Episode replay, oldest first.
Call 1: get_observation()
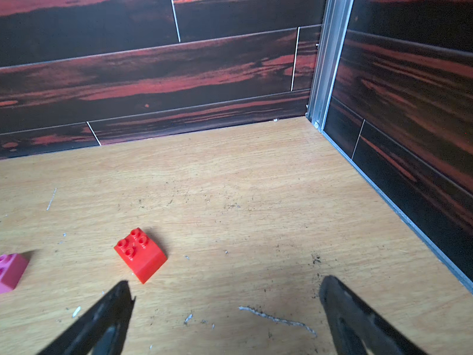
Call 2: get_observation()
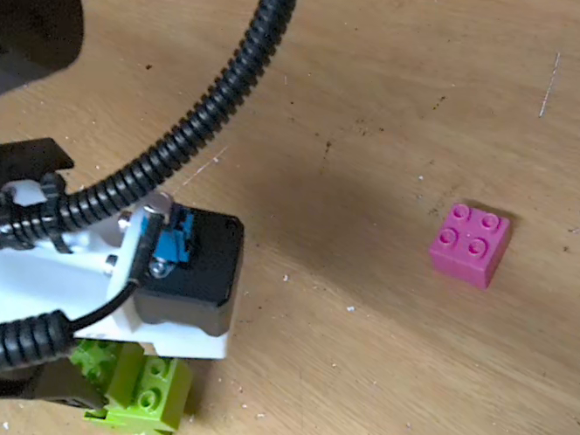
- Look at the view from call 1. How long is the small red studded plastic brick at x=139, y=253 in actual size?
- Around 5.0 cm, longest side.
